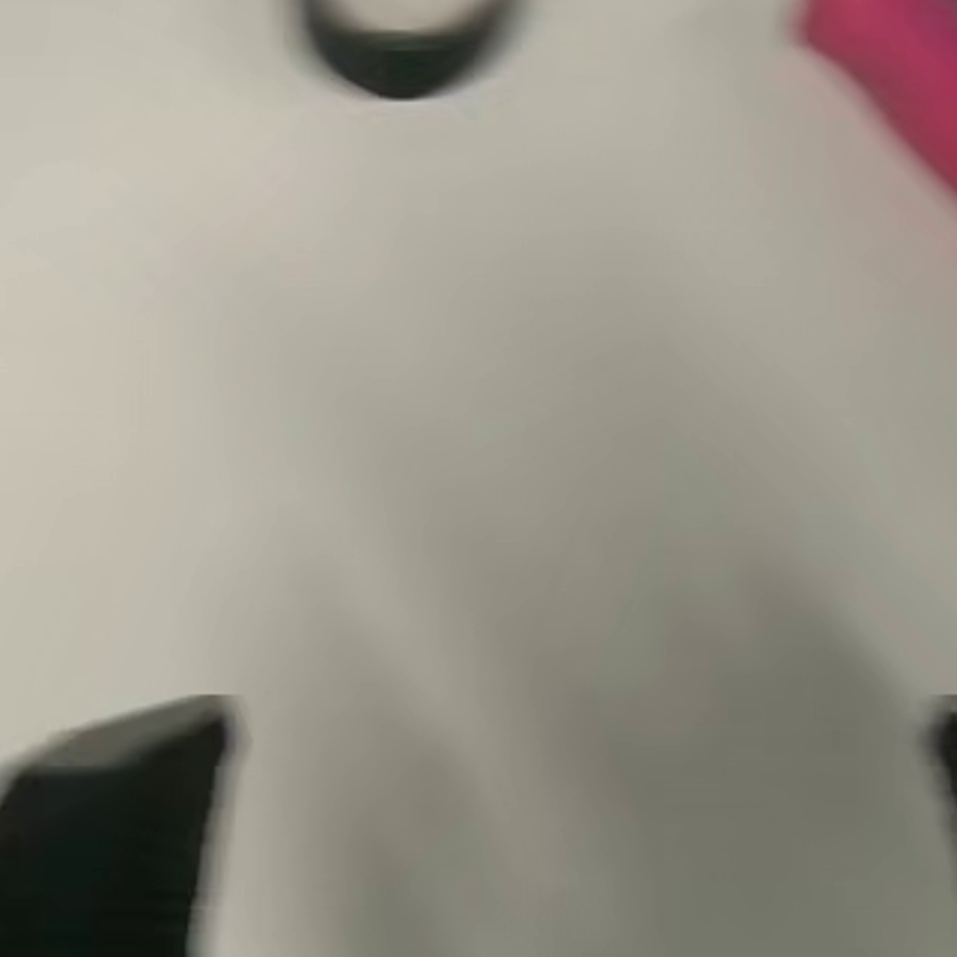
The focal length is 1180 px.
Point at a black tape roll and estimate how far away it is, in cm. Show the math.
Position in the image: (392, 64)
Endpoints: (305, 14), (511, 14)
Apparent span = 511 − 305 = 206 px
Actual span ≈ 3.7 cm
Depth = focal length × actual span ÷ apparent span = 1180 × 3.7 ÷ 206 = 21.2 cm
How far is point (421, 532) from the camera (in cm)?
17.9
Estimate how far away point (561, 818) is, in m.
0.17
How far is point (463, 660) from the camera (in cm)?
17.3
